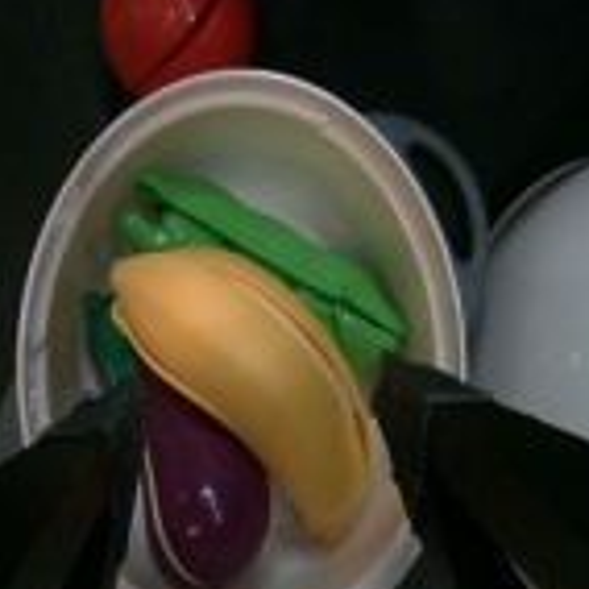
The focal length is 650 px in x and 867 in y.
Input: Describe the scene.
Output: A pale oval pot with a grey handle holds a toy banana, a purple toy eggplant and a green toy vegetable that looks like a pea pod. A red rounded object sits beyond the pot on a dark surface, and a smooth light grey object is at the right. Black gripper fingers reach in from the lower left and right.
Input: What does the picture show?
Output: It shows a robot gripper over a pale pot containing toy food, including a banana and an eggplant.
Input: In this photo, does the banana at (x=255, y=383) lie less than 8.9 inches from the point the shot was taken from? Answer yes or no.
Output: yes
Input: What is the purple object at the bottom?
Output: It is a toy eggplant.
